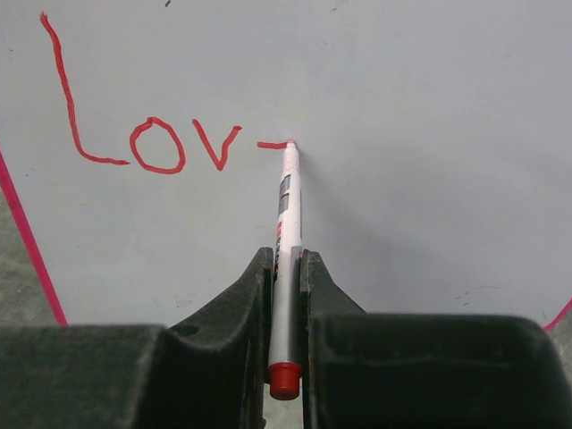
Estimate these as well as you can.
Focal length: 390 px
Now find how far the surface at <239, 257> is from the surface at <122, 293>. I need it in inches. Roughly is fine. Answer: 3 in.
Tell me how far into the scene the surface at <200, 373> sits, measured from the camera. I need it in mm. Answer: 47 mm.
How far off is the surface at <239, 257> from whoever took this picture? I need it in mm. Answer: 255 mm.
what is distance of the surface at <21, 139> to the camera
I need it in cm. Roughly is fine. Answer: 19 cm.
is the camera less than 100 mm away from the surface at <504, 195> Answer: No.
